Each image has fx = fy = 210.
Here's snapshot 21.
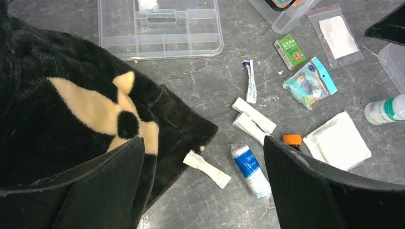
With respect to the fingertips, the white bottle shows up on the right side of the frame.
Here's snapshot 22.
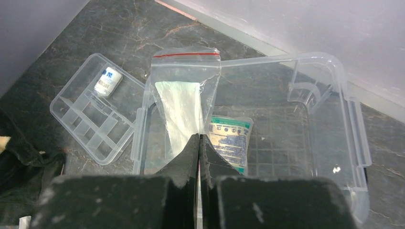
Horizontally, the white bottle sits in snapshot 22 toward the left.
